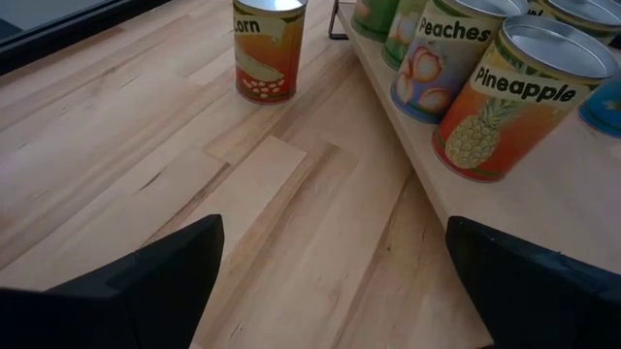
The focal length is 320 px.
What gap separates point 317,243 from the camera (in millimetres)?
248

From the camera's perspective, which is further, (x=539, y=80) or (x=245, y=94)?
(x=245, y=94)

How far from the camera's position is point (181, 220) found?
241 millimetres

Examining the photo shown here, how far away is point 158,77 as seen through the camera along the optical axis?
335mm

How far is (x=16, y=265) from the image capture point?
204mm

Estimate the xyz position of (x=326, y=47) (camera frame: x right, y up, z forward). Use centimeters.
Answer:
(1.9, 17.4, 42.1)

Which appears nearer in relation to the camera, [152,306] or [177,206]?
[152,306]

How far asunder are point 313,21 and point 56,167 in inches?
14.44

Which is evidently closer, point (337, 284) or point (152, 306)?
point (152, 306)

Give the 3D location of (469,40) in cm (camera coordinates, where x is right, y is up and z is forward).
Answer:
(11.1, 9.7, 22.1)

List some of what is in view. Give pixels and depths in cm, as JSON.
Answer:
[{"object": "pineapple can", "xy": [514, 103], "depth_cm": 19.6}]

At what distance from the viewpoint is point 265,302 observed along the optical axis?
0.215 m

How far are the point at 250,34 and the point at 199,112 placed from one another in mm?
93

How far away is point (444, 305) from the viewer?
23.4 centimetres

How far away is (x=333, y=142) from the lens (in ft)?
1.041

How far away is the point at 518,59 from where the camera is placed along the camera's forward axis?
0.183m

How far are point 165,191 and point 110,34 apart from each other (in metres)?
0.243

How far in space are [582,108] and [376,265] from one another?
377 millimetres
